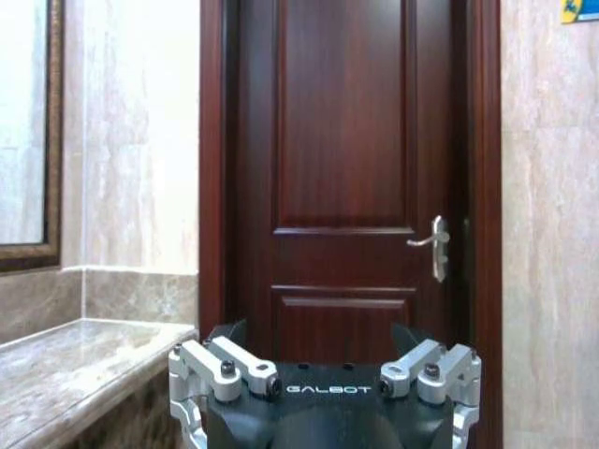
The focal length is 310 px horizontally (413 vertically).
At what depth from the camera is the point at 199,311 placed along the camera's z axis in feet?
3.091

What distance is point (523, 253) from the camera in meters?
0.823

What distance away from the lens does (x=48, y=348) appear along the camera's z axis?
68.9cm

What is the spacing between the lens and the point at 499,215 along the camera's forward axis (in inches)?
31.88

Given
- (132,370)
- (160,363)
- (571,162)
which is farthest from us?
(571,162)

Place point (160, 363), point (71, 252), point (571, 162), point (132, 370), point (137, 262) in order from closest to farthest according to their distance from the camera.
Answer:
point (132, 370)
point (160, 363)
point (571, 162)
point (71, 252)
point (137, 262)

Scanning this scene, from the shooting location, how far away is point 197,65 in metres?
0.990

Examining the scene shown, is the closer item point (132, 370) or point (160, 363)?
point (132, 370)

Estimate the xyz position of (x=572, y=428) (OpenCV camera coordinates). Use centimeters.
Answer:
(70.4, 40.3, 79.9)

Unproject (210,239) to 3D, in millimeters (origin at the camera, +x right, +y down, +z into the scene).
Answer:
(-292, 35, 947)

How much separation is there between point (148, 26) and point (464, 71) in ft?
3.253

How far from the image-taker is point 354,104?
0.989 meters

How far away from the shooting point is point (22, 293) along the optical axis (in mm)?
734

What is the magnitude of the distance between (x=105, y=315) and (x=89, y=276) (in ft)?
0.344

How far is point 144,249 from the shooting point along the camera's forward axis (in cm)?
100.8

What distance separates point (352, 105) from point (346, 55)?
0.123m

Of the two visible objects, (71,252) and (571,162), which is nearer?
(571,162)

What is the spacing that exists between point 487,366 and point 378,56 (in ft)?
2.455

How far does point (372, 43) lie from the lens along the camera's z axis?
97.9cm

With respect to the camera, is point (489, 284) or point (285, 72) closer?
point (489, 284)

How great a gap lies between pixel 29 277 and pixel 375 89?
102.7 cm

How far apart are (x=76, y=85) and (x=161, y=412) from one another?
788 mm

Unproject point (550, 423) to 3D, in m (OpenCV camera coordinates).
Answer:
(0.656, 0.397, 0.807)
